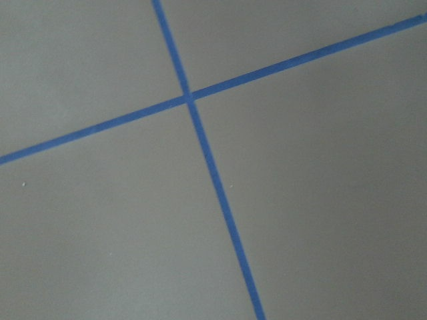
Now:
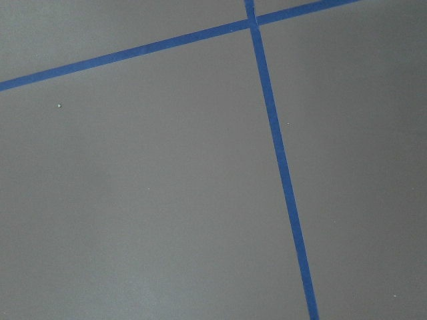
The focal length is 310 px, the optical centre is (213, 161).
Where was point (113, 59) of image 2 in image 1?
[68, 140]
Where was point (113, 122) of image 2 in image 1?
[72, 196]
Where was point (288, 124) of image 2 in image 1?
[230, 186]
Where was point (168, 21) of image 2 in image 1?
[113, 102]
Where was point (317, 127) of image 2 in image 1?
[256, 187]
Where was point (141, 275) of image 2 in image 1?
out of view
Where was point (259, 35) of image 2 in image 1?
[195, 108]
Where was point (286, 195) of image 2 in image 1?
[235, 251]
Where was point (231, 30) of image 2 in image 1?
[170, 106]
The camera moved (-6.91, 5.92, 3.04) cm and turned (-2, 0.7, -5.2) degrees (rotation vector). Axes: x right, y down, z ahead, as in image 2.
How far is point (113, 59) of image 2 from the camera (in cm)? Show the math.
Match in image 1: (68, 140)
Lens distortion: small
Corrected for the turn = (68, 140) rotated by (2, -0.7, 5.2) degrees = (66, 116)
Shift in y = 116 - 59 = 57 px
Pixels from centre = 116 - 161 = -45 px
Depth = (focal length * move down - pixels from centre * move ahead) / shift = (310 * 5.92 - (-45) * 3.04) / 57 = (1835.2 - (-136.8)) / 57 = 1972 / 57 = 34.6 cm
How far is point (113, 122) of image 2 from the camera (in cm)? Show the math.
Match in image 1: (72, 196)
Lens distortion: small
Corrected for the turn = (72, 196) rotated by (2, -0.7, 5.2) degrees = (66, 172)
Shift in y = 172 - 122 = 50 px
Pixels from centre = 172 - 161 = 11 px
Depth = (focal length * move down - pixels from centre * move ahead) / shift = (310 * 5.92 - 11 * 3.04) / 50 = (1835.2 - 33.44) / 50 = 1801.76 / 50 = 36.0 cm
